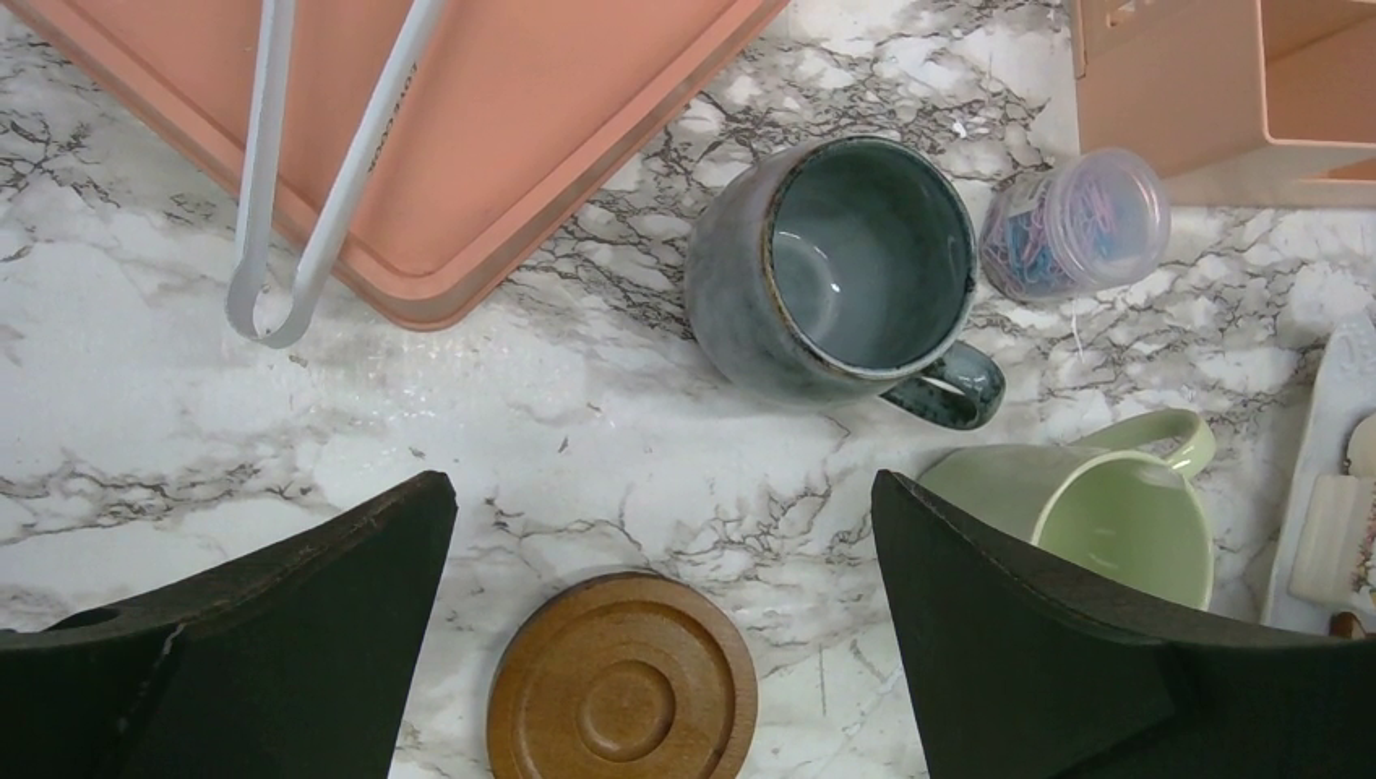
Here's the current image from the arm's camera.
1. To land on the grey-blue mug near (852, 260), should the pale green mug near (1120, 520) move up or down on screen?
Up
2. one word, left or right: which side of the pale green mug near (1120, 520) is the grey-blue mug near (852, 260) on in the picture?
Left
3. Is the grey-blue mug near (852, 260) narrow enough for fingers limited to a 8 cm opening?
No
